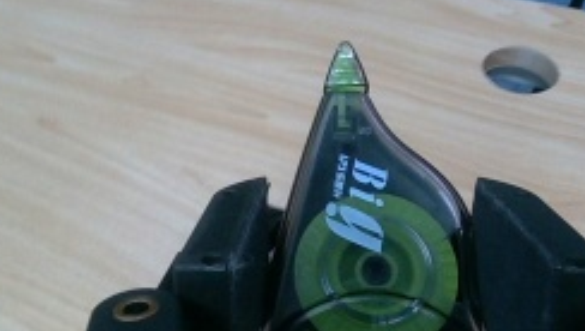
**Please report how much more distance separates the camera from the point at column 34, row 65 than from the correction tape at column 368, row 308.
A. 653 mm
B. 2806 mm
C. 1354 mm
D. 315 mm**
D

**I want to know how far the correction tape at column 368, row 308 is from the point at column 147, row 58.
A. 346 mm
B. 164 mm
C. 78 mm**
A

**Estimate the extra distance from the camera to the point at column 135, row 8 compared with the point at column 471, row 164.
A. 68 mm
B. 139 mm**
B

**If you measured from the camera, would the point at column 557, row 85 or the point at column 303, row 37 be closer?
A. the point at column 557, row 85
B. the point at column 303, row 37**
A

**Checking: how far is the point at column 159, row 73 from my camera right now?
A. 379 mm
B. 189 mm**
A

**What's the camera's distance to the point at column 147, row 58?
A. 737 mm
B. 391 mm
C. 1391 mm
D. 207 mm**
B

